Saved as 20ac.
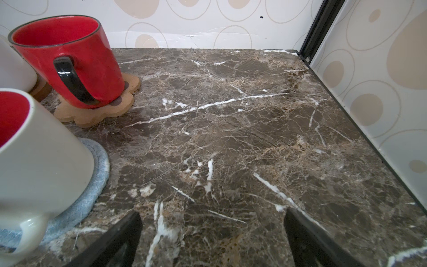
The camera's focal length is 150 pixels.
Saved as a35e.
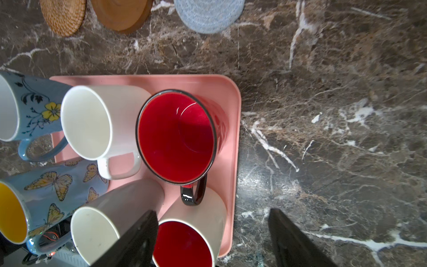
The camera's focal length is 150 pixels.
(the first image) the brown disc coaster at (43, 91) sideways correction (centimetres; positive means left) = 27
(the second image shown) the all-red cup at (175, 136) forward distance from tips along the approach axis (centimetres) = 13
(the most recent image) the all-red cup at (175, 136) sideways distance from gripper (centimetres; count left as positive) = 5
